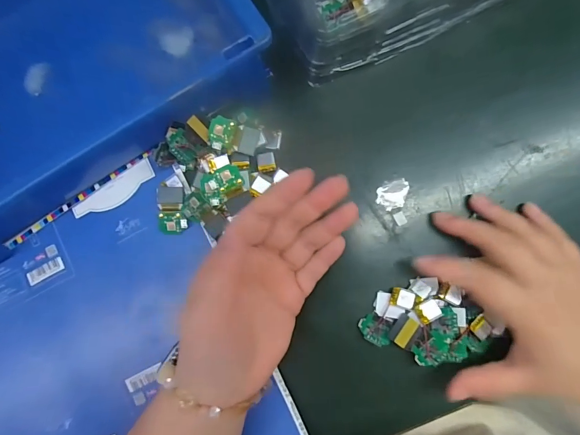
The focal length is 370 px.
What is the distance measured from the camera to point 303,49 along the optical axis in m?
0.277

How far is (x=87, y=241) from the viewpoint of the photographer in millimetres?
303

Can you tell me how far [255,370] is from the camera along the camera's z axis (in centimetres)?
22.8

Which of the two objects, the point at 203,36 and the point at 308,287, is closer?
the point at 308,287

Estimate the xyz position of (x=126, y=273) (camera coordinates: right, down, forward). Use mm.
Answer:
(-135, 46, 302)

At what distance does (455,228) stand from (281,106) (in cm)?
16.8

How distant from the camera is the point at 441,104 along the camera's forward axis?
0.310m

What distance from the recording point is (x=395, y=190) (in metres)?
0.295

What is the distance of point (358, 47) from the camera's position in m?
0.272

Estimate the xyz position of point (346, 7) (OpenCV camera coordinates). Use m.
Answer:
(0.041, -0.152, 0.264)

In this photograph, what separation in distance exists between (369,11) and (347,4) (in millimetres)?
17

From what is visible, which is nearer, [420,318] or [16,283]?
[420,318]

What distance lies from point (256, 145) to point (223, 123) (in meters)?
0.031

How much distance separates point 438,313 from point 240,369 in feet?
0.488

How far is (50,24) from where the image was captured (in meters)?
0.330

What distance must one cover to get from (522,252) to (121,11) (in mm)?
377

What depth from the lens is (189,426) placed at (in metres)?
0.214

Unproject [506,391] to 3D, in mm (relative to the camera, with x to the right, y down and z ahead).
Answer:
(143, 114, 242)

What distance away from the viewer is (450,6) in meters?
0.274

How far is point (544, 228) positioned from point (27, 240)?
0.407m

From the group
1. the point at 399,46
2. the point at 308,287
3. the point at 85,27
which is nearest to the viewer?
the point at 308,287

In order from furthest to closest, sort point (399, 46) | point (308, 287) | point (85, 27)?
point (85, 27)
point (399, 46)
point (308, 287)
